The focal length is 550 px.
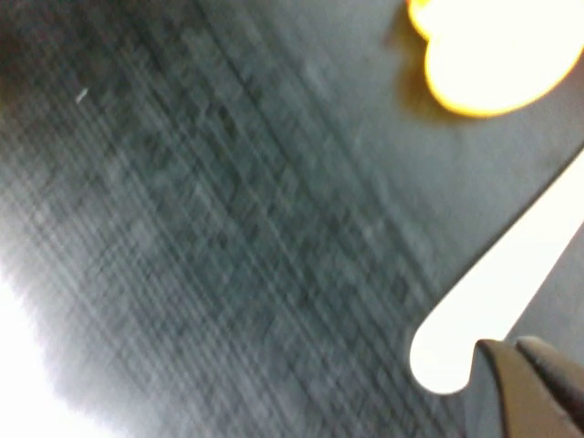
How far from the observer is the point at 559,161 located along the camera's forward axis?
0.658 ft

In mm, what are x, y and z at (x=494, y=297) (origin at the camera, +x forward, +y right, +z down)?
(198, 72, 24)

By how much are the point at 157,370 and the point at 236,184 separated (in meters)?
0.07

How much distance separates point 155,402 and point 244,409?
0.102 feet

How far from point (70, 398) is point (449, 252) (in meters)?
0.14

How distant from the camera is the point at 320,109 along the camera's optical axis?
0.20 meters

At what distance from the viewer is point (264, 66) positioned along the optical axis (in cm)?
19.5

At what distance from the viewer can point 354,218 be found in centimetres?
19.8

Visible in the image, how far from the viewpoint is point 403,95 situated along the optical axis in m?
0.20

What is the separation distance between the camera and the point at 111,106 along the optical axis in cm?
19.4

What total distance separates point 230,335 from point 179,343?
0.72 inches

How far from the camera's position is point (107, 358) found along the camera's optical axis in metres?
0.20

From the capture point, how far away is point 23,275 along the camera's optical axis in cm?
19.4

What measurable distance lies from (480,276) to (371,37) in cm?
9.3

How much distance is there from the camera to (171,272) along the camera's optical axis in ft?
0.64

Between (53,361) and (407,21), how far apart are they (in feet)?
0.56

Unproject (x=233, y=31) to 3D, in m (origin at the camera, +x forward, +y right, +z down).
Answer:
(0.194, -0.020, -0.070)

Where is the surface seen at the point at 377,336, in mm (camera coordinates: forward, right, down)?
(199, 31, 38)
